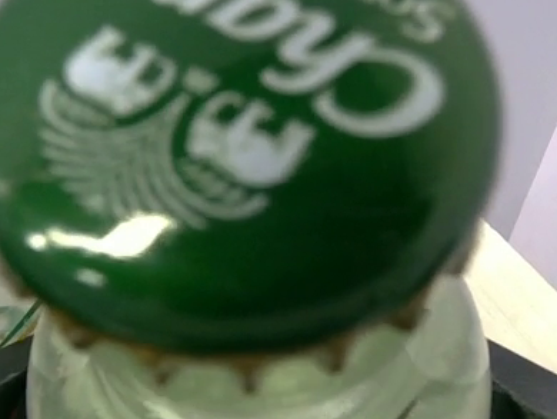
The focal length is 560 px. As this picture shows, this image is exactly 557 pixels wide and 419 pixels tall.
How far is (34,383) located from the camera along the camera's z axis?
3.39 inches

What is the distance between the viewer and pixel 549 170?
649mm

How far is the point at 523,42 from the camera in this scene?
51.9 cm

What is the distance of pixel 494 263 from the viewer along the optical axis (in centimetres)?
24.6

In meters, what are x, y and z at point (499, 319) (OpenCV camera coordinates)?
(0.090, 0.045, 0.223)

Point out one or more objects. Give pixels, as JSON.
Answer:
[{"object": "clear green-capped bottle", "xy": [229, 116]}]

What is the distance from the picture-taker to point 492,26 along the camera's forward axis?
0.492 metres

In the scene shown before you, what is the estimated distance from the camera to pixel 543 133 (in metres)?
0.623

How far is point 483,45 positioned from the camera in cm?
50.2

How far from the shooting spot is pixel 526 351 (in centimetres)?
21.1
